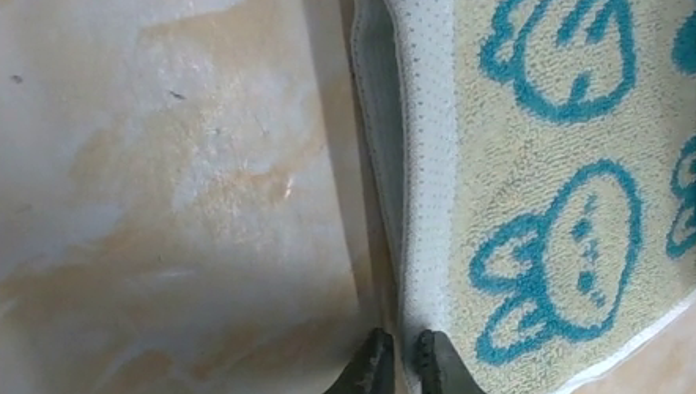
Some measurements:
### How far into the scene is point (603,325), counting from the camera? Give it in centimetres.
18.5 cm

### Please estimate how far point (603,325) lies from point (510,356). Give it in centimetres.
3.7 cm

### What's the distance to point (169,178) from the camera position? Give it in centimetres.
11.8 cm

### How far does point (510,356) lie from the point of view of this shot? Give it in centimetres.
16.6 cm

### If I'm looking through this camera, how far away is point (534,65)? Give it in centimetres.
14.7 cm

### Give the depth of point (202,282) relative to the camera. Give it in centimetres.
12.5 cm

